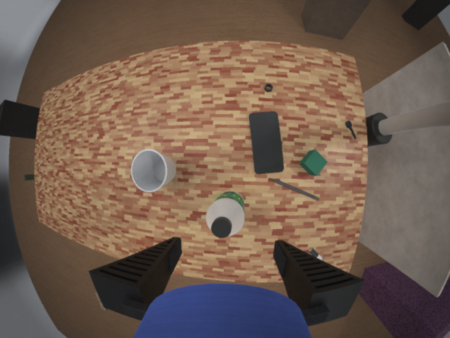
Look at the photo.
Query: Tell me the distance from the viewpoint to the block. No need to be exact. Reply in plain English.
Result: Roughly 352 millimeters.
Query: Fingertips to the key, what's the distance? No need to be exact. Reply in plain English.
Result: Around 438 millimeters to the key.
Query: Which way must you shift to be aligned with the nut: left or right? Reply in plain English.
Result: I'd say right.
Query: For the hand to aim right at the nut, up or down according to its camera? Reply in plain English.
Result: It has to go up to point at the nut.
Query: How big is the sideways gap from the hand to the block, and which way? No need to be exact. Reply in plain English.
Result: 182 millimeters to the right or so.
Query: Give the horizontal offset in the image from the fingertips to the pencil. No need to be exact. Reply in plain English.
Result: 154 millimeters to the right.
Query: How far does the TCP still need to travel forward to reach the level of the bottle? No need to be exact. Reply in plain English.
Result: Roughly 136 millimeters ahead of the tips.
